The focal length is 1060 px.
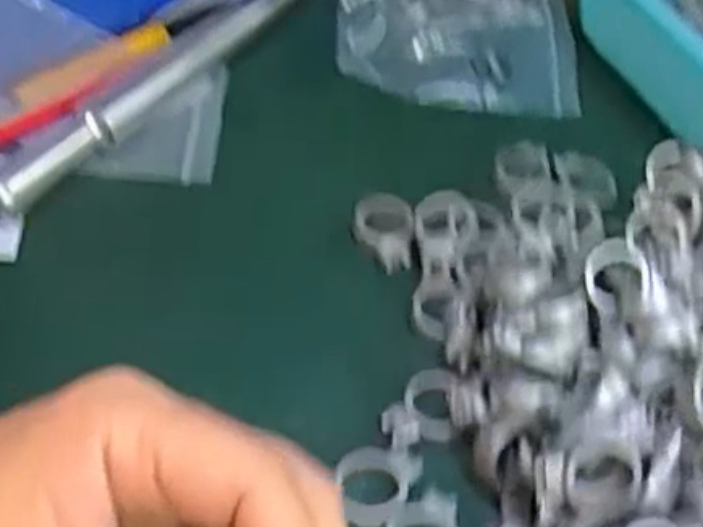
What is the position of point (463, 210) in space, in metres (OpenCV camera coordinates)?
(0.048, -0.022, 0.446)

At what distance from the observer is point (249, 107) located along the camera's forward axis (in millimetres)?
530

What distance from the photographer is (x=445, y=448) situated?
0.376m

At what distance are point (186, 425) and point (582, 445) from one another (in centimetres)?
15.5

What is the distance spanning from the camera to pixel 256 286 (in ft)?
1.628

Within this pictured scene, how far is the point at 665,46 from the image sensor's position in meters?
0.523

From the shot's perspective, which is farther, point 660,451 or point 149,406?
point 660,451

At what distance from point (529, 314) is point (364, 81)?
0.202m

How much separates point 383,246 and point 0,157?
16.9 cm

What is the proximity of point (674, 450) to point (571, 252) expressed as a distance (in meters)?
0.107

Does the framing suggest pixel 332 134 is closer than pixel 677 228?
No

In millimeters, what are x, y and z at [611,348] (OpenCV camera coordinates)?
(96, 31, 386)

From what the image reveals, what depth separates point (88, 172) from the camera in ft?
1.573

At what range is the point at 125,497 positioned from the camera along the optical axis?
226mm

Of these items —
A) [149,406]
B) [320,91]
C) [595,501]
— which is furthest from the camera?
[320,91]

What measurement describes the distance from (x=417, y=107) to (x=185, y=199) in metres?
0.130

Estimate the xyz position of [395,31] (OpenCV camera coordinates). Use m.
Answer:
(0.023, -0.120, 0.546)

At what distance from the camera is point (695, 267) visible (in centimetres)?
40.7

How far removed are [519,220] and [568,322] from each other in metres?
0.055

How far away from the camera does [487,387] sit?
377 millimetres

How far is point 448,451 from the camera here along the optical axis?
37.5 centimetres

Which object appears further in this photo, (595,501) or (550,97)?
(550,97)

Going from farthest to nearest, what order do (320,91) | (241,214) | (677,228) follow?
(320,91) > (241,214) > (677,228)
